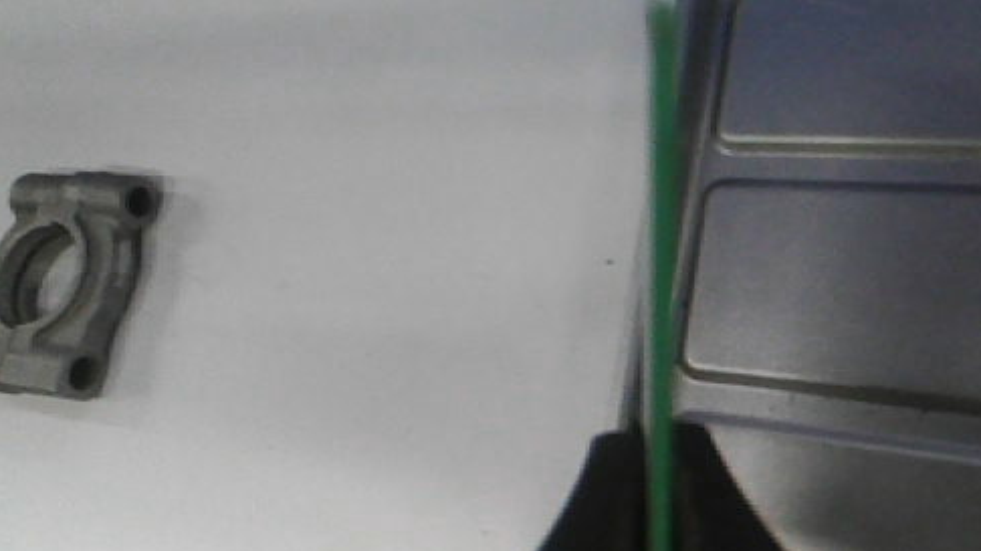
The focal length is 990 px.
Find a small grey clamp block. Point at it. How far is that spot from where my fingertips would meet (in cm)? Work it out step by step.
Where the fingertips would meet: at (659, 506), depth ≈ 11.7 cm
Small grey clamp block: at (49, 352), depth ≈ 22.6 cm
Forward = object depth - fingertip depth = 22.6 - 11.7 = 10.9 cm
Right of the fingertips ≈ -13.4 cm
Down from the fingertips ≈ -0.5 cm
Straight-line distance = sqrt(forward^2 + right^2 + down^2) = sqrt(10.9^2 + (-13.4)^2 + (-0.5)^2) = 17.3 cm
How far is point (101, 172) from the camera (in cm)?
24.1
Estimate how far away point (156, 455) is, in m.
0.221
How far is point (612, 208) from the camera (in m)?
0.201
